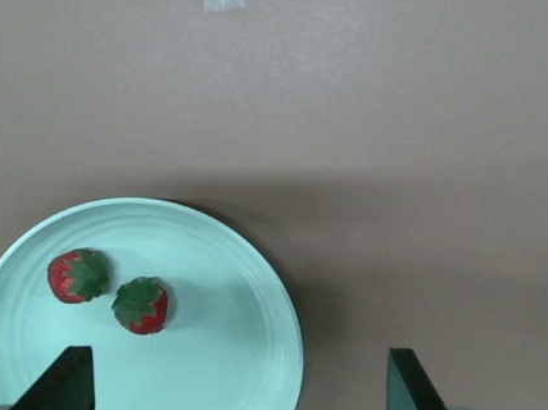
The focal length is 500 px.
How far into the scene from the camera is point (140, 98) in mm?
295

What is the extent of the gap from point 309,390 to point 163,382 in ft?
0.31

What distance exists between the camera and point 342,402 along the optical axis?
33.3 centimetres

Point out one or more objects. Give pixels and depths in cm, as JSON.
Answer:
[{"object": "plain mint-green plate", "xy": [218, 396], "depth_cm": 32.5}]

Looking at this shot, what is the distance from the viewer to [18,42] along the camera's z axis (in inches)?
11.32

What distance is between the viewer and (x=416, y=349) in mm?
326

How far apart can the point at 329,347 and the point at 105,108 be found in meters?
0.20

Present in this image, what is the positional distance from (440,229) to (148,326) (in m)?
0.18

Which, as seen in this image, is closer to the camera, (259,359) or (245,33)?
(245,33)

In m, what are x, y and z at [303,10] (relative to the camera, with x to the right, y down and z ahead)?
(0.017, -0.114, 0.285)

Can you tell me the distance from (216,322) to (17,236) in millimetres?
135

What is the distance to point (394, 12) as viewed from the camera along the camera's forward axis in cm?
28.5

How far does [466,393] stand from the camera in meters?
0.33

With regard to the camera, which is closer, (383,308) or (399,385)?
(399,385)

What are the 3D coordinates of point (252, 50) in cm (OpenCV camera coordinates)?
(-1.3, -9.2, 28.9)

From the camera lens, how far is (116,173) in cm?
30.3

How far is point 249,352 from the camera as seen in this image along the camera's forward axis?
319 mm
